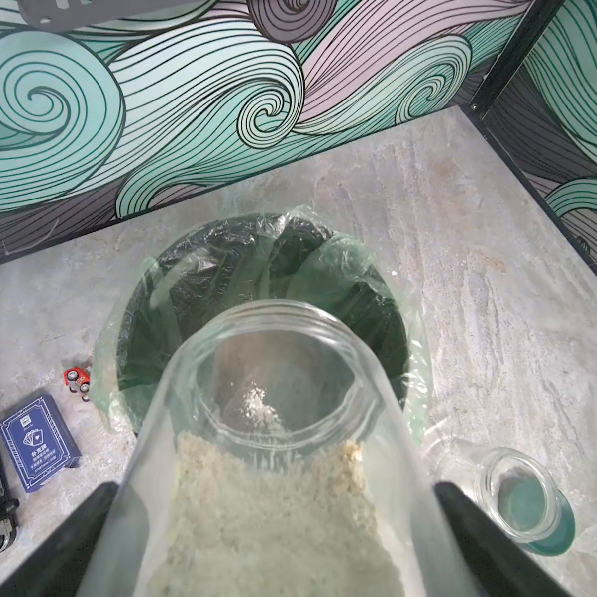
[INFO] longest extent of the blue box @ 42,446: 9.1 centimeters.
